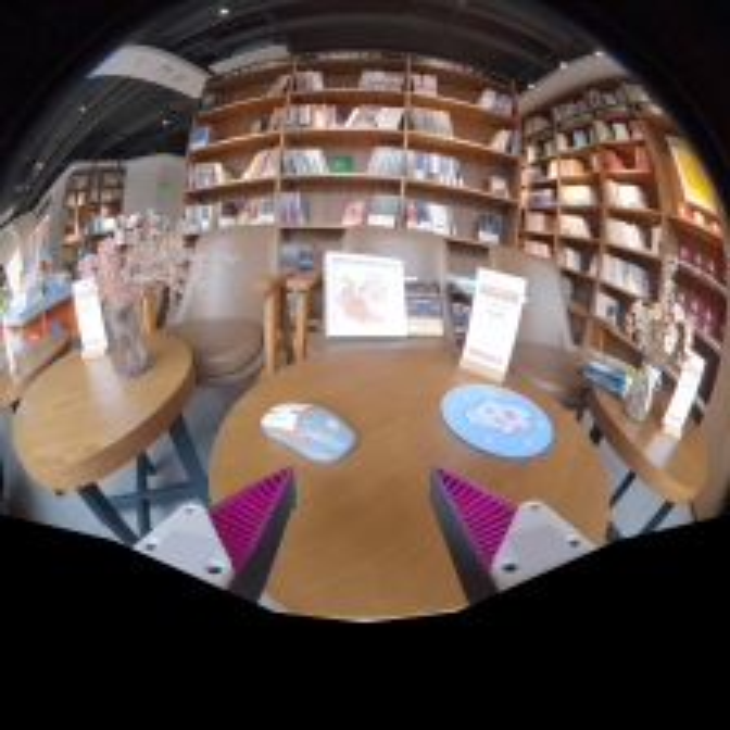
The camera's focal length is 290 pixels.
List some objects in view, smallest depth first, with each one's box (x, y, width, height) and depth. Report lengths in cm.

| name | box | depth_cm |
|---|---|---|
| computer mouse | [261, 404, 94, 59] | 33.7 |
| round blue mouse pad | [440, 385, 114, 75] | 42.7 |
| white sign card | [460, 267, 68, 114] | 55.9 |
| white picture frame | [323, 251, 84, 88] | 95.8 |
| brown leather chair | [489, 244, 101, 167] | 100.3 |
| book | [404, 277, 39, 59] | 104.7 |
| brown leather chair | [310, 225, 150, 130] | 109.0 |
| brown leather chair | [163, 225, 134, 160] | 109.7 |
| book | [329, 156, 23, 17] | 172.4 |
| book | [479, 215, 20, 29] | 182.9 |
| book | [342, 199, 23, 26] | 192.9 |

